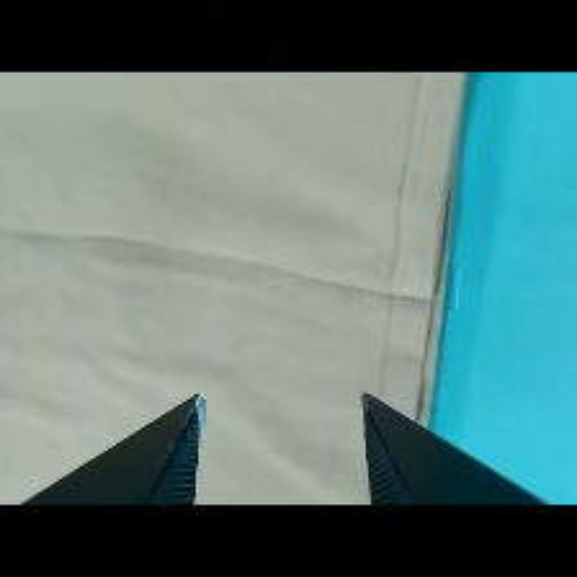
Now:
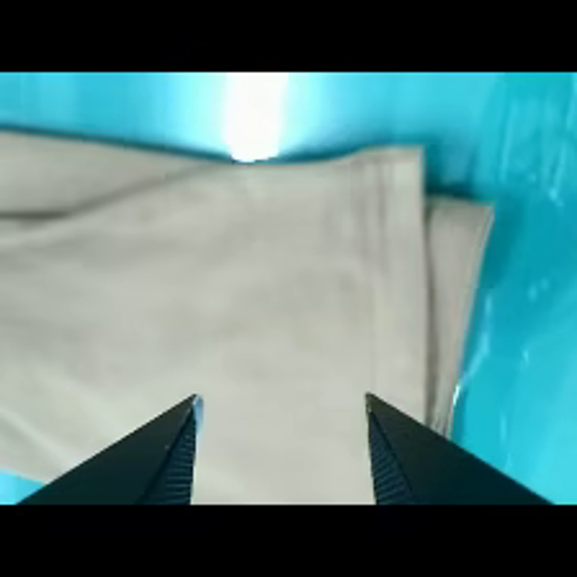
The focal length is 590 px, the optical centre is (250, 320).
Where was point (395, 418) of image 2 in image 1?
on the gripper
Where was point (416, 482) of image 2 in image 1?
on the gripper
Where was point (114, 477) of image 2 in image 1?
on the gripper
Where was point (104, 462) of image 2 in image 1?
on the gripper
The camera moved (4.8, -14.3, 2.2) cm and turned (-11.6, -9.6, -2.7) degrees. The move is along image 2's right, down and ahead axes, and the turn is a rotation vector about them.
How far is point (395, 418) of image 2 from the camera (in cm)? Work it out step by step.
In image 1: it moves with the camera, so can't triangulate
Depth by eye ≈ 14.5 cm
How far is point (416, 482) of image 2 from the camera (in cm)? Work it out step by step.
In image 1: it moves with the camera, so can't triangulate
Depth by eye ≈ 12.1 cm
